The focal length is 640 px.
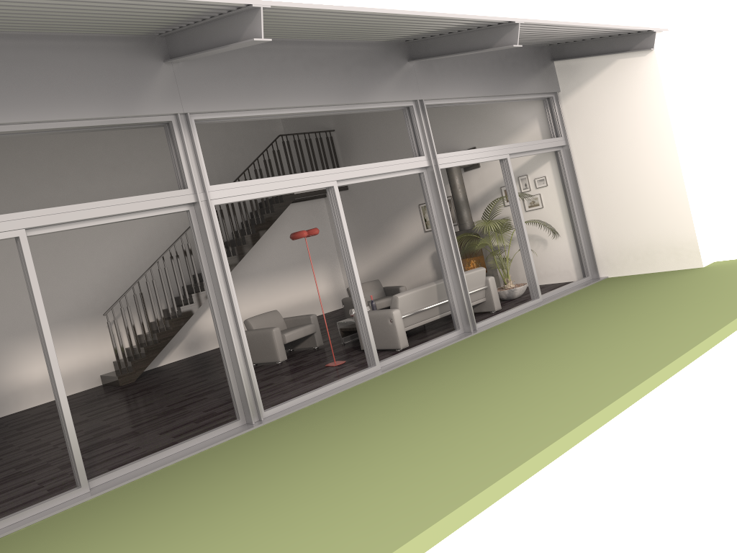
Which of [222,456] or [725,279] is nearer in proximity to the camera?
[222,456]

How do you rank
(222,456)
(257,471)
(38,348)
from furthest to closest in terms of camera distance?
(38,348), (222,456), (257,471)

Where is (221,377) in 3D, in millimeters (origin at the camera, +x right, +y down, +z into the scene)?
(-2170, 1855, 9404)

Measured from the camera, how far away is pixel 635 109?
369 inches

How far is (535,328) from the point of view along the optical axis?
24.8 ft

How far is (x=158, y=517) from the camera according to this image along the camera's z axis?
4.31m

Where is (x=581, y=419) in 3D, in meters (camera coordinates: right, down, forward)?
(1.42, 1.12, 4.27)

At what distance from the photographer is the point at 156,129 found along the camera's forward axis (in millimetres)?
14072

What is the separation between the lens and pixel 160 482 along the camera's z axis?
5054 millimetres

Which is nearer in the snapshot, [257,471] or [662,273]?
[257,471]

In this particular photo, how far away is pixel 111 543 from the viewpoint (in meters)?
4.05

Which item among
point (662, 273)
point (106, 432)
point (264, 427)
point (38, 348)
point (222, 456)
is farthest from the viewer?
point (38, 348)

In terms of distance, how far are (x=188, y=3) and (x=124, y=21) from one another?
38.2 inches

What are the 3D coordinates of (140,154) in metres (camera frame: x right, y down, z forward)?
(-4.92, -2.10, 13.78)

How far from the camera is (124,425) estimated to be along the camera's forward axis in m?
7.57

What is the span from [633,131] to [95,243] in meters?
9.55

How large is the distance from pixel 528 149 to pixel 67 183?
9017 mm

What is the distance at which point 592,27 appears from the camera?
801 centimetres

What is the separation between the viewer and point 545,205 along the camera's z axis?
427 inches

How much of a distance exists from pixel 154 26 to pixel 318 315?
1002cm

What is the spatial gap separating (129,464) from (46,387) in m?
6.70

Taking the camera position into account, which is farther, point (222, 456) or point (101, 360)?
point (101, 360)

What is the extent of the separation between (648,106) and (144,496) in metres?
8.24
